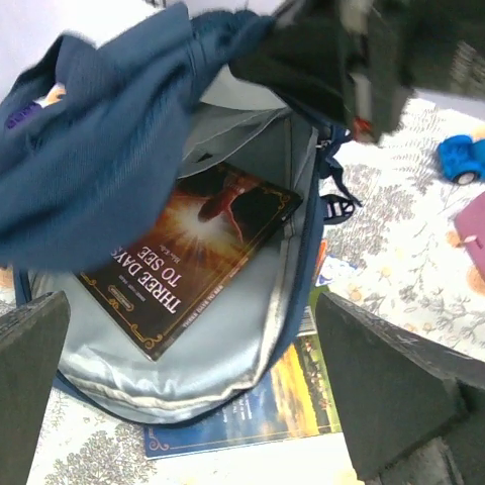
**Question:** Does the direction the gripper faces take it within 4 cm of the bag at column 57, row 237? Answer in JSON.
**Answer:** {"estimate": false}

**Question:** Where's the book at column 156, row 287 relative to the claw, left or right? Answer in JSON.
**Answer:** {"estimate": "left"}

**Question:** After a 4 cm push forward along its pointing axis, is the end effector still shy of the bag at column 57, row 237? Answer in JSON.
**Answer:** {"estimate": true}

